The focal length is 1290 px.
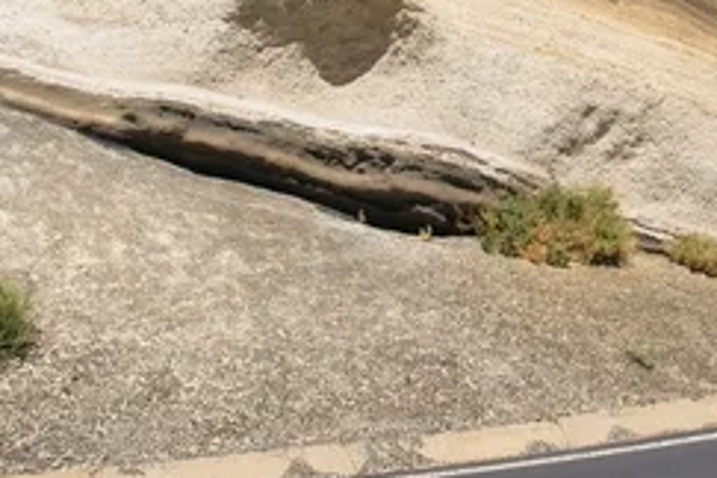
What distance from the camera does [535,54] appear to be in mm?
17061

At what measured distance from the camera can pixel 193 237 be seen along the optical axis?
1413 cm

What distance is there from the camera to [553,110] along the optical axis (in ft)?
55.2

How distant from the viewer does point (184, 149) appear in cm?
1590

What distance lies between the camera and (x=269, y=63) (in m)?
16.9

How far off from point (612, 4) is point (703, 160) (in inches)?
102

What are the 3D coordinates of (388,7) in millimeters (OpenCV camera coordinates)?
(391, -3066, 16982)

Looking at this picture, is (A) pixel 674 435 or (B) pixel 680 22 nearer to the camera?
(A) pixel 674 435

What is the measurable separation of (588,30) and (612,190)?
2295mm

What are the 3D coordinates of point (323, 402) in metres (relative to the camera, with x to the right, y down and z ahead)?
(-0.31, 1.45, 11.69)

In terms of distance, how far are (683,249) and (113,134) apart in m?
7.43

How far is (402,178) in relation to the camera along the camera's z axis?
1621 cm

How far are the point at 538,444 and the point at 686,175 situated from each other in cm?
695

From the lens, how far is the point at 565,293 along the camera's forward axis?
14825 millimetres

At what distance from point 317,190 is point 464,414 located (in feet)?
16.3

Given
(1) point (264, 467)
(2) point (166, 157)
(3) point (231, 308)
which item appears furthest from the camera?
(2) point (166, 157)

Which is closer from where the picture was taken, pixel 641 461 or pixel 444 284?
pixel 641 461

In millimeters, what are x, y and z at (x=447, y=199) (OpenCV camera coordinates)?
(1120, -506, 16275)

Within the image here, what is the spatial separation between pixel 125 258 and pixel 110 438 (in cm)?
317

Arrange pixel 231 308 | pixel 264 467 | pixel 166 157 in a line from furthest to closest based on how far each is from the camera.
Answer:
pixel 166 157
pixel 231 308
pixel 264 467

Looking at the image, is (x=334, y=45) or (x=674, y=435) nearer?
(x=674, y=435)

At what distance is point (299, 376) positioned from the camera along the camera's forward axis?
12.1 m

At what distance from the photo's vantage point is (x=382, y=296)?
13.8 m
